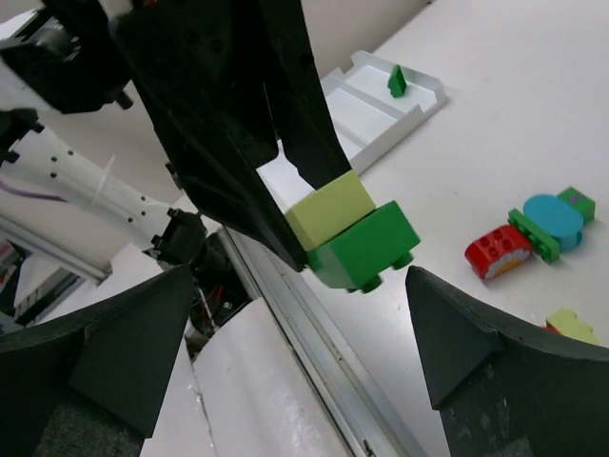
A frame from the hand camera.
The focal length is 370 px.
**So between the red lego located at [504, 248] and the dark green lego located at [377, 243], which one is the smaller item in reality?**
the dark green lego

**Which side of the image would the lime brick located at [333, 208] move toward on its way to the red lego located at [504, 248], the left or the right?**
right

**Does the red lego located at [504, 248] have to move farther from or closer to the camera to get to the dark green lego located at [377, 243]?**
closer

